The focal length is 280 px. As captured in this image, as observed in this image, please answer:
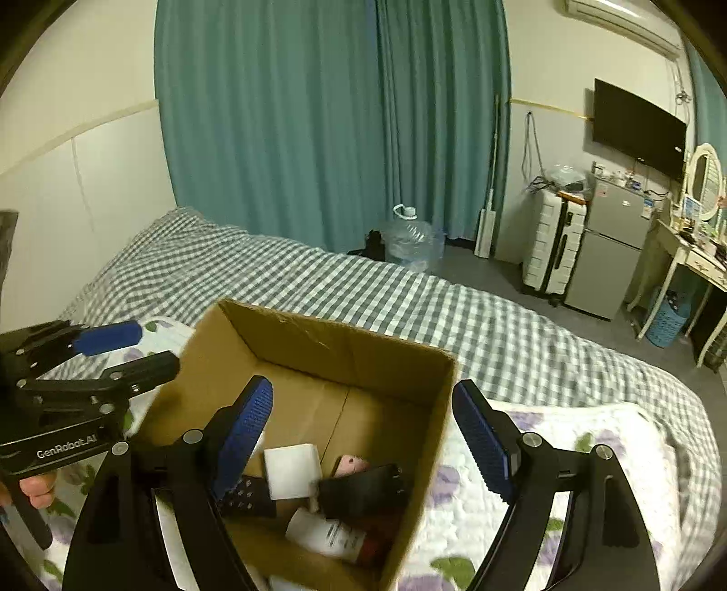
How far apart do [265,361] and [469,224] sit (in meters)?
1.988

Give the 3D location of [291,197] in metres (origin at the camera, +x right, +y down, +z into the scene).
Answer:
(-0.368, -0.550, 1.315)

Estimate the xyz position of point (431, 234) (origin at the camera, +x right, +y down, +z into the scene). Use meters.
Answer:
(0.378, -0.394, 1.488)

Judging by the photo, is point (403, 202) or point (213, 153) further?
point (403, 202)

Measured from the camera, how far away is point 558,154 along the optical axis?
1.244m

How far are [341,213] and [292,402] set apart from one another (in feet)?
5.170

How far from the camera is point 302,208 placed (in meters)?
1.407

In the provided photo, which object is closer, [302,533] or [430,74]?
[302,533]

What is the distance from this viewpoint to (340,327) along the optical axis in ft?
0.699

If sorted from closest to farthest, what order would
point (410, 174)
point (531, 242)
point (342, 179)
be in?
point (531, 242) → point (342, 179) → point (410, 174)

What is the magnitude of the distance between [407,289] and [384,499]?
0.280 meters

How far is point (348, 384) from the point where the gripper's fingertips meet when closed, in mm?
165

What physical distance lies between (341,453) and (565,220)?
151.4 centimetres

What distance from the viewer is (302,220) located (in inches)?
56.73

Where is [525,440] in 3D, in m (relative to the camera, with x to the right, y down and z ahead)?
(0.052, 0.043, 0.071)

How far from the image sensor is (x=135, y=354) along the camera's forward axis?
0.308 m

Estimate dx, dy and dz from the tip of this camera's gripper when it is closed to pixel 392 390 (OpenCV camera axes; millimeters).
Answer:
(27, 46, 134)

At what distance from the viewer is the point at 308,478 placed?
0.681 ft

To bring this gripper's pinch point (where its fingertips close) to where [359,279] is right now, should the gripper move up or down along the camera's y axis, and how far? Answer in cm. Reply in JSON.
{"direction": "up", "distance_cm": 7.7}

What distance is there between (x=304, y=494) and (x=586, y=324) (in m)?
1.744

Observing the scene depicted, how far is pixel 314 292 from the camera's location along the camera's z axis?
0.403 metres

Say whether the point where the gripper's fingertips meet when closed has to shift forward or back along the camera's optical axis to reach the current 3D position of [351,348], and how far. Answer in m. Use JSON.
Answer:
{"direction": "forward", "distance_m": 0.099}

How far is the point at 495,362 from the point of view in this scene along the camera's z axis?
0.956ft

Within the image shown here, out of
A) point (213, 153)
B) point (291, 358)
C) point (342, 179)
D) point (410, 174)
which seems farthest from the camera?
point (410, 174)

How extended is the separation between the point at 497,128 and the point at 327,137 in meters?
1.124

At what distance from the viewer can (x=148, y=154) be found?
0.616 meters

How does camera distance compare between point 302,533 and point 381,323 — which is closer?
point 302,533
